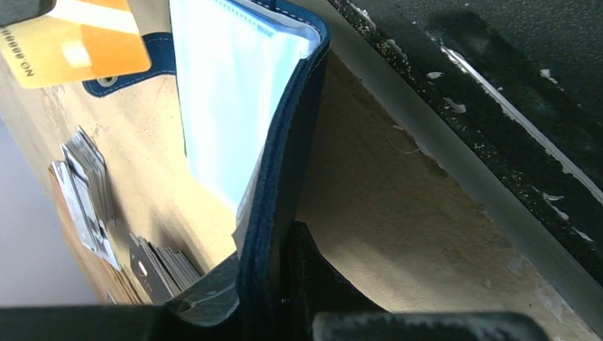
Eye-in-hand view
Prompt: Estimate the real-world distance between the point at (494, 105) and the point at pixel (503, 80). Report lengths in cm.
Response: 0.6 centimeters

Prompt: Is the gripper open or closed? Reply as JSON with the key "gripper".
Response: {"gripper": "closed"}

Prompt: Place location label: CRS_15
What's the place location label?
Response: The place location label is CRS_15.

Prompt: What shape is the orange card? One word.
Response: Rectangular

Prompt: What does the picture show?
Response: A gripper holds the edge of a dark blue card holder with clear sleeves over a wooden surface, with an orange card and stacks of other cards nearby.

